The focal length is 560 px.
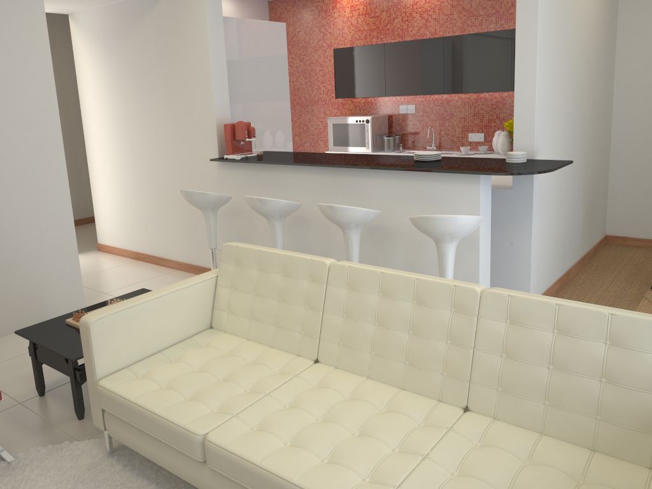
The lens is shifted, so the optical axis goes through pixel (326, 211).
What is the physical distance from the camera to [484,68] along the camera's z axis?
6.35m

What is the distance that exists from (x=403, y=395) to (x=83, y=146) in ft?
24.1

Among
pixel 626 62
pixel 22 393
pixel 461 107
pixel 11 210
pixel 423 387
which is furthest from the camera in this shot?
pixel 461 107

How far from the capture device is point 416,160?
436 cm

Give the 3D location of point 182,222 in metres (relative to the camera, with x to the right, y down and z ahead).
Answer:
(-1.47, 0.12, 5.77)

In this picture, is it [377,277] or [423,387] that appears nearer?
[423,387]

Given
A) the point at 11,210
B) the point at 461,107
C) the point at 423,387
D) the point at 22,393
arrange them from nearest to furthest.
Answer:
the point at 423,387 < the point at 22,393 < the point at 11,210 < the point at 461,107

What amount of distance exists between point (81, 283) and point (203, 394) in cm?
283

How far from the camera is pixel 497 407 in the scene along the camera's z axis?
2219 millimetres

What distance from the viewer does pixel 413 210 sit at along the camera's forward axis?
13.3 ft

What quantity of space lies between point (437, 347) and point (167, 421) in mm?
1173

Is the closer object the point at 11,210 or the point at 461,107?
the point at 11,210

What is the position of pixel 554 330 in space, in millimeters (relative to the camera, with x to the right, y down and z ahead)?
(865, 452, 2129)

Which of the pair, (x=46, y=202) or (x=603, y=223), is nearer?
(x=46, y=202)

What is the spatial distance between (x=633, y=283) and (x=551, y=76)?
2.07 meters

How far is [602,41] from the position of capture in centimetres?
536

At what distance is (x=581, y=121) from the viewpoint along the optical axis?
16.4ft

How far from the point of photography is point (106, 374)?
2747mm

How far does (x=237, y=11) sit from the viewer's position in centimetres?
810

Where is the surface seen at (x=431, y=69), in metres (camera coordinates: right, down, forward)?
(1.26, -1.69, 6.75)

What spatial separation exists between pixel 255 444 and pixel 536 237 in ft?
9.57

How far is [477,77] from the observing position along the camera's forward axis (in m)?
6.42

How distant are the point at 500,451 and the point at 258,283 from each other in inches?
59.2
